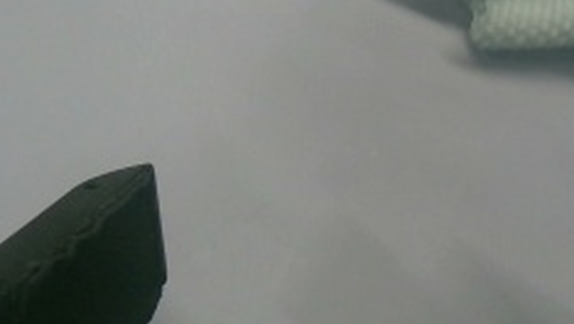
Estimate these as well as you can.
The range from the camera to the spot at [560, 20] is fourteen centimetres.
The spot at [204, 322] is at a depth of thirteen centimetres.
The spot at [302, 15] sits seventeen centimetres from the camera.
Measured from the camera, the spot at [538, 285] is twelve centimetres away.
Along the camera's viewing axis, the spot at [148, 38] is eighteen centimetres out.
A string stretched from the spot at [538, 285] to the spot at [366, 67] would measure eight centimetres.
